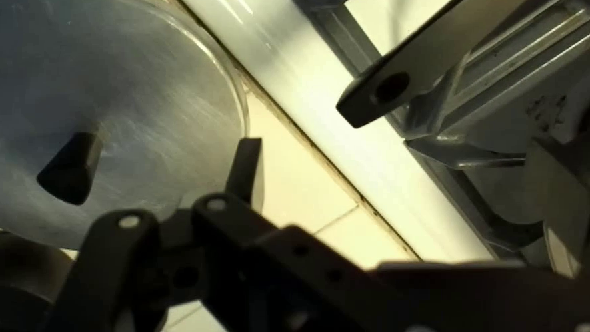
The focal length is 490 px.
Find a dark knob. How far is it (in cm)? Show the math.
Location: (66, 177)
Edges: (54, 195), (101, 143)
Span in pixels = sqrt((101 - 54)^2 + (195 - 143)^2) = 70 px
Physical span ≈ 3.2 cm
Depth = focal length * physical span / span in pixels = 490 * 3.2 / 70 = 22.4 cm
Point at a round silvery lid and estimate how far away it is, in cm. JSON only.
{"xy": [66, 59], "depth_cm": 21.7}
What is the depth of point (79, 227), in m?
0.262
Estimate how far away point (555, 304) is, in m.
0.085
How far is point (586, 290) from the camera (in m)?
0.078
